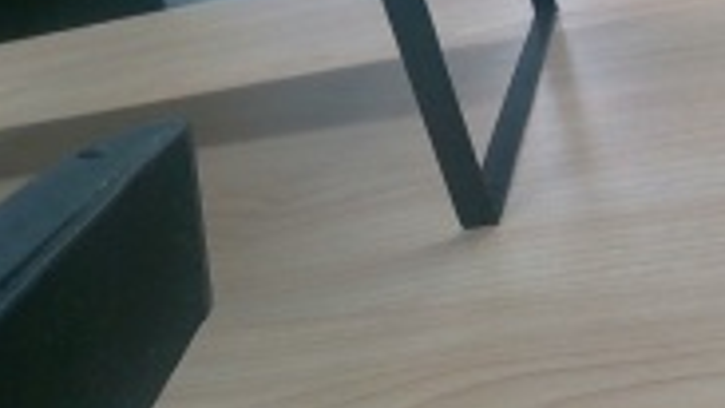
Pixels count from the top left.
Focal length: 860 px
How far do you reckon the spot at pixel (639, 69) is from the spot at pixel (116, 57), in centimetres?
I'd say 41.8 centimetres.
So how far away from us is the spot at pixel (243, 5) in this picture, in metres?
Somewhere near 0.671 metres.
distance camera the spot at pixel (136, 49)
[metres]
About 0.639 metres.
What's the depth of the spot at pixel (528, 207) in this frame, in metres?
Maybe 0.274 metres.
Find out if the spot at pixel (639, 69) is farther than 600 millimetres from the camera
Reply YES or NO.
NO.
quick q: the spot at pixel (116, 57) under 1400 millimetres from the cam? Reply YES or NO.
YES.
